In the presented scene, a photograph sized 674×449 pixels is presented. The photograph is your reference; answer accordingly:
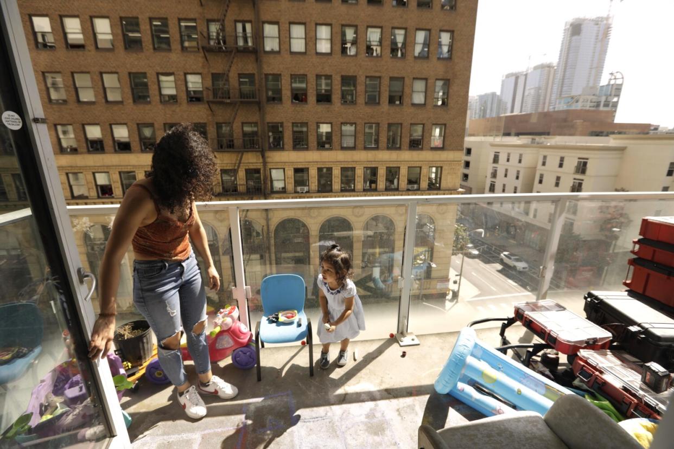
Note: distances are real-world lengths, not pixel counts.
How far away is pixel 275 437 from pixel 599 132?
54.6 m

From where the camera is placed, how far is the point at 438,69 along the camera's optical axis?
21.0 m

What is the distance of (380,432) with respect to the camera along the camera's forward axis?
2.04 metres

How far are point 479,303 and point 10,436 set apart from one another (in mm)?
3314

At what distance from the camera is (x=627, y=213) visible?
10.2ft

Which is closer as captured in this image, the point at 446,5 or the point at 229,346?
the point at 229,346

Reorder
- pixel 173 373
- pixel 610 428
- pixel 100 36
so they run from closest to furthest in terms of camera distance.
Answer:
pixel 610 428 < pixel 173 373 < pixel 100 36

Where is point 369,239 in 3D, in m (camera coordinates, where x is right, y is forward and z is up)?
(0.30, 2.84, -0.14)

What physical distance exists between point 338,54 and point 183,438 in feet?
70.0

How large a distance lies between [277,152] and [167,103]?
7275 millimetres

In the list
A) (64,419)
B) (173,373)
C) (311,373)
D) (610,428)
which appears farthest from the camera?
(311,373)

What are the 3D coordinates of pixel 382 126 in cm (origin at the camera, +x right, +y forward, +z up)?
(309, 2119, 671)

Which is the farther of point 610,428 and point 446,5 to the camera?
point 446,5

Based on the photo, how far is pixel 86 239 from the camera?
234 centimetres

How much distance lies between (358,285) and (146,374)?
71.8 inches

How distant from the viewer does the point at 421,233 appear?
2.84 meters

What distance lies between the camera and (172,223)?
180cm

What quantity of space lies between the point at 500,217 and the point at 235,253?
2.46 metres

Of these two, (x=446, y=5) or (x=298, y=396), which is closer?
(x=298, y=396)

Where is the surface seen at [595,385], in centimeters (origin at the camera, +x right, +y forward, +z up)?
(175, 211, -110)

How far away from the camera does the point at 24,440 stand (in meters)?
1.37

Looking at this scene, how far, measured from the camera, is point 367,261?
288 cm

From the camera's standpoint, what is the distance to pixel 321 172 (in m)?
21.3
